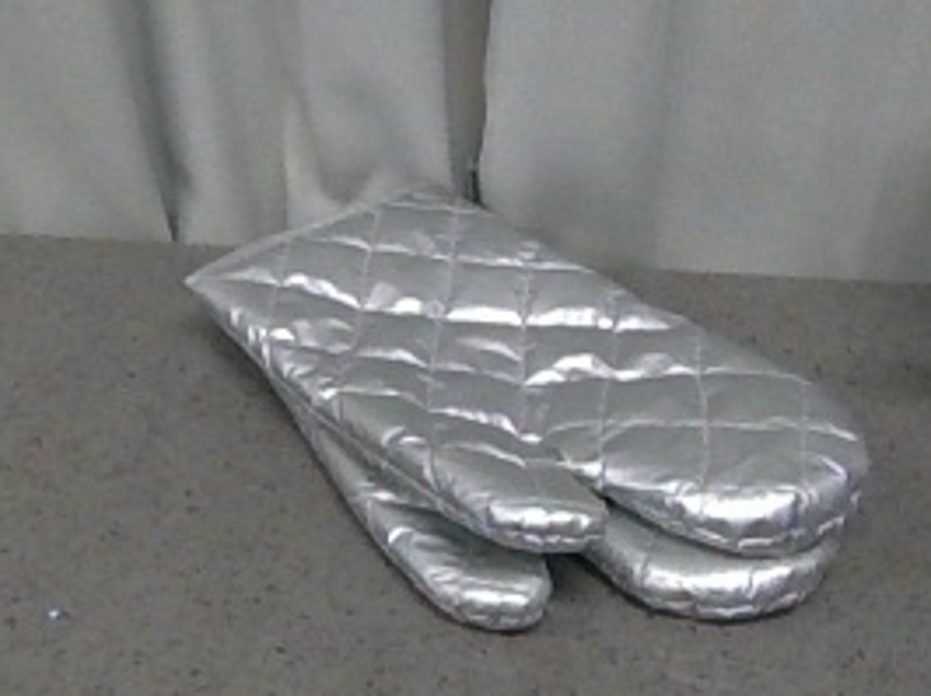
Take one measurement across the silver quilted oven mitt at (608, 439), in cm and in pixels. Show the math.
Real size: about 26.7 cm
Edge pixels: (245, 248), (815, 548)
Size in the image = sqrt((815 - 245)^2 + (548 - 248)^2) = 644 px
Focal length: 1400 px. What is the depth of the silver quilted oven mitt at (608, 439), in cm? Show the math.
Depth = focal length * real size / size in the image = 1400 * 26.7 / 644 = 58.0 cm
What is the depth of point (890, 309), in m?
0.670
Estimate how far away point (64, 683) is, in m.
0.459
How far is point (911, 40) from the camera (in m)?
0.617
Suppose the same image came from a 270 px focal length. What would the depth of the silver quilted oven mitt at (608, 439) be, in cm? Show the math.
Depth = focal length * real size / size in the image = 270 * 26.7 / 644 = 11.2 cm
